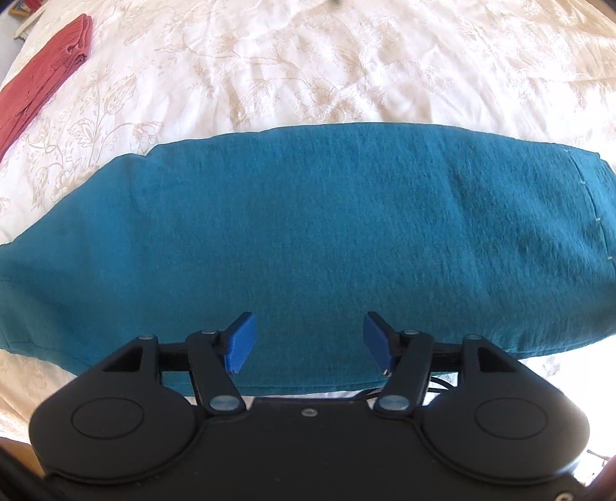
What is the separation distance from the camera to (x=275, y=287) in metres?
0.236

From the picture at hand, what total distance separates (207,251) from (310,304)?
99mm

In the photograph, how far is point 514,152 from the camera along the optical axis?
0.231m

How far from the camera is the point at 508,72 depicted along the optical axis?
0.257 m

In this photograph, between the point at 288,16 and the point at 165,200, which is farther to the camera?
the point at 288,16

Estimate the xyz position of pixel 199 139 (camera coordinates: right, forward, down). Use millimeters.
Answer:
(-105, 243, -106)

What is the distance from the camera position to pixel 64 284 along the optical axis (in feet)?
0.788

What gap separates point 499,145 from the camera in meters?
0.233

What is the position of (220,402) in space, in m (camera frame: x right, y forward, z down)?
(-0.022, 0.061, 0.036)

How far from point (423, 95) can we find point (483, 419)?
0.304 metres

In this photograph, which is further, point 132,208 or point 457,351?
point 132,208

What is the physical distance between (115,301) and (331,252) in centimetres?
21.7

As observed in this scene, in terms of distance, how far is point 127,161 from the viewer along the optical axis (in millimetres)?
244

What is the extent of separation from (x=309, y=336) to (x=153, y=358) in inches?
6.51

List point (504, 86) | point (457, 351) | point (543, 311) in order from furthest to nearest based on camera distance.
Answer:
1. point (504, 86)
2. point (543, 311)
3. point (457, 351)

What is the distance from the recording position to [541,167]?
0.744ft

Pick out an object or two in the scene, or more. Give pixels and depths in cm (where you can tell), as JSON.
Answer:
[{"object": "folded red garment", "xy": [42, 89]}, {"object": "cream embroidered bedspread", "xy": [308, 69], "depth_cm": 26.7}]

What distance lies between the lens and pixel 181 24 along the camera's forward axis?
0.924ft
